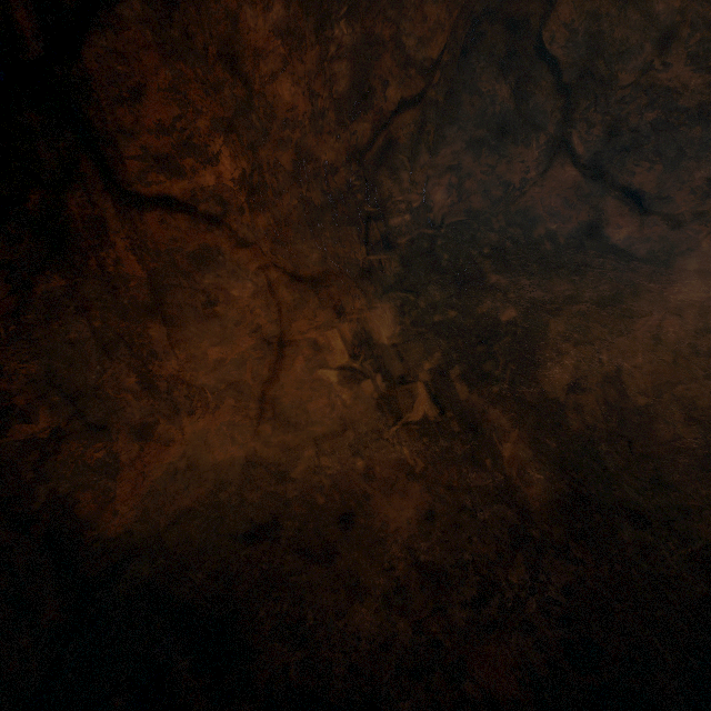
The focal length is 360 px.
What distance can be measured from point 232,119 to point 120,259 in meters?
1.19

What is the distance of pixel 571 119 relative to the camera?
212 inches

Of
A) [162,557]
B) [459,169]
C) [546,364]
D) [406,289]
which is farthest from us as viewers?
[459,169]

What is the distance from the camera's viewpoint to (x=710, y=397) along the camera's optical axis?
308 cm

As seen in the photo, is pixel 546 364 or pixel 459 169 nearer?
pixel 546 364

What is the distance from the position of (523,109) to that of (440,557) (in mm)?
6426

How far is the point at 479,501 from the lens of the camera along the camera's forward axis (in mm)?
2389

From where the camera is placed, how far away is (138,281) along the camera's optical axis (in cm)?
221

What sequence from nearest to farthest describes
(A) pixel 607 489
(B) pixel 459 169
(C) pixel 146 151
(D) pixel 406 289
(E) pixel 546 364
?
1. (C) pixel 146 151
2. (A) pixel 607 489
3. (E) pixel 546 364
4. (D) pixel 406 289
5. (B) pixel 459 169

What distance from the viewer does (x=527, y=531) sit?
7.35 ft

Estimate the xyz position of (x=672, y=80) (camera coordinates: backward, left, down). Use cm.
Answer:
(-468, -417, -362)

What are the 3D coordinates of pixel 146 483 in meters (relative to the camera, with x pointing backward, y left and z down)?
(-2.28, 1.34, 0.82)

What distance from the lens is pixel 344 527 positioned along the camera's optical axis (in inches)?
94.3

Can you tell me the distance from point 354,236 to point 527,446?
289cm

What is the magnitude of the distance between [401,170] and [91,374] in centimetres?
451

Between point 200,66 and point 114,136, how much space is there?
2.21 ft

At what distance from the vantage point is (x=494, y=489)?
2449 mm

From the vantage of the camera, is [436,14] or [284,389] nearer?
[284,389]

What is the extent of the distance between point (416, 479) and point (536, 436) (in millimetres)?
1044

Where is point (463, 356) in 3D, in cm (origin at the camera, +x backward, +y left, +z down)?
(-368, -112, 1)

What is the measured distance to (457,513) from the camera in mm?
2342

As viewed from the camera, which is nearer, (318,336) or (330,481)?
(330,481)

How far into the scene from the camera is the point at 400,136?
4.59 meters
